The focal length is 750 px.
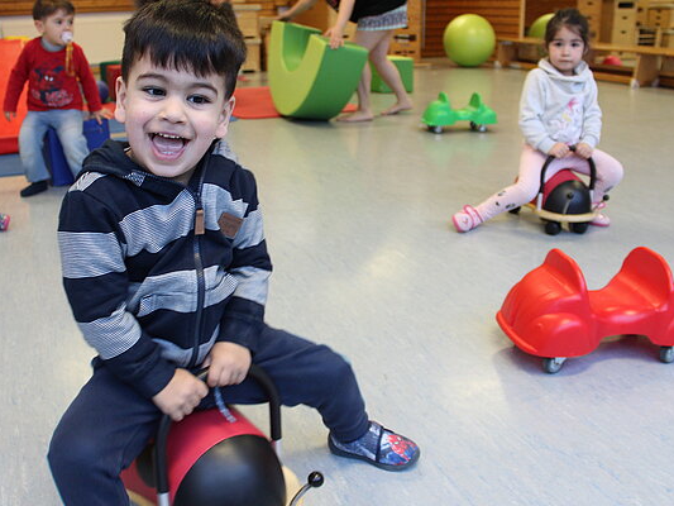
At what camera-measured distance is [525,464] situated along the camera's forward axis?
4.61 ft

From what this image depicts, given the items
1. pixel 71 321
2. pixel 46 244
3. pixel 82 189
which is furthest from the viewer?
pixel 46 244

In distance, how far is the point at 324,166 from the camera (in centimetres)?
379

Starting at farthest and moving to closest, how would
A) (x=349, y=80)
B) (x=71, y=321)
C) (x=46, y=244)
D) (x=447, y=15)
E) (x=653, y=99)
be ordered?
(x=447, y=15)
(x=653, y=99)
(x=349, y=80)
(x=46, y=244)
(x=71, y=321)

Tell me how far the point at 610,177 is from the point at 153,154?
213cm

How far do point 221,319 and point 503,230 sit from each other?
5.67ft

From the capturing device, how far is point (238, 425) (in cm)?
115

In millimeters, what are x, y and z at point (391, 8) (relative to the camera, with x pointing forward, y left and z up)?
(4892, -354, 1597)

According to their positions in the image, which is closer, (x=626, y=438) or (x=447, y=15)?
(x=626, y=438)

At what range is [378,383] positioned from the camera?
5.53 ft

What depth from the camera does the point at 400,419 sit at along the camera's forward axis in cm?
156

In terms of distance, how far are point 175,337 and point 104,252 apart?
19 centimetres

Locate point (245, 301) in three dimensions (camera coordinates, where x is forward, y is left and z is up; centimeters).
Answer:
(126, 15, -8)

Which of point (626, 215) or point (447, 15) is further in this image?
point (447, 15)

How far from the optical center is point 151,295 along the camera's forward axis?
116cm

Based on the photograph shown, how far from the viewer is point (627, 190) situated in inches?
130

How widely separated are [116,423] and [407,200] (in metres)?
2.19

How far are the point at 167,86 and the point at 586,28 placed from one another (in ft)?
6.55

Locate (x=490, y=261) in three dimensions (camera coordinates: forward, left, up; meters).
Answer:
(2.44, -0.50, -0.03)

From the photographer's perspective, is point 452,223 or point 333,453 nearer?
point 333,453

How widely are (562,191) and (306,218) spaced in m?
0.95

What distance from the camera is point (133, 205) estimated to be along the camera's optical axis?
112cm

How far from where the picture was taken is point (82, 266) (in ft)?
3.57
